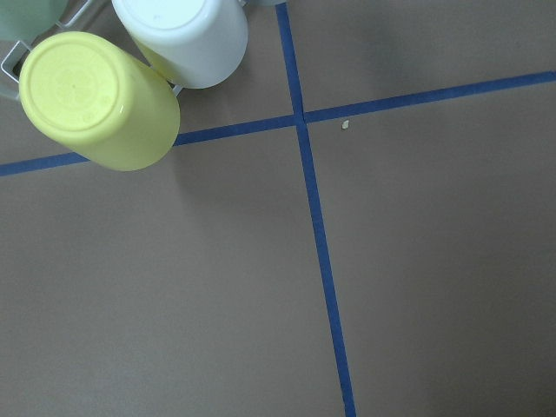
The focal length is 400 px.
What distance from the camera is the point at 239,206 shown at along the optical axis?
0.36 m

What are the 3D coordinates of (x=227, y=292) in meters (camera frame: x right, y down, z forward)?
(-0.046, 0.074, 0.367)

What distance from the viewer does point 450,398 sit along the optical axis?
376 millimetres

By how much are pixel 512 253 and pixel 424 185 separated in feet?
0.34

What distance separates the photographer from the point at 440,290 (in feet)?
1.22

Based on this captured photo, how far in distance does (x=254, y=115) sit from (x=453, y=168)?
186 mm

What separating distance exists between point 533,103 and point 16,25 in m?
0.42

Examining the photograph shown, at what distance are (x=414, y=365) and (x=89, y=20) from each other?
1.395 ft

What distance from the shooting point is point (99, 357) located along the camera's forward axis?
367 millimetres

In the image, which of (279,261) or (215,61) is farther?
(279,261)

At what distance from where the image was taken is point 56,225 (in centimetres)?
36.0

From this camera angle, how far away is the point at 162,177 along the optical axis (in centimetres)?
36.1

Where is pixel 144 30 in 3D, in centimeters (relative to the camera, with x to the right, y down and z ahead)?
(-6.8, -9.2, 20.6)

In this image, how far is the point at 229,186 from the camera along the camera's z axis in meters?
0.36

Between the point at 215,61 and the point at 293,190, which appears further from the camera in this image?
the point at 293,190

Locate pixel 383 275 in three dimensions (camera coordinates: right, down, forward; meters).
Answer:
(0.096, 0.059, 0.370)

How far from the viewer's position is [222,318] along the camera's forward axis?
1.207ft

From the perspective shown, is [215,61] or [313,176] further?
[313,176]

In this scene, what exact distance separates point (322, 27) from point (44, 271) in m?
0.33

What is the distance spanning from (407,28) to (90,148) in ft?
0.95

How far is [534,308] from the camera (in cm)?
37.4
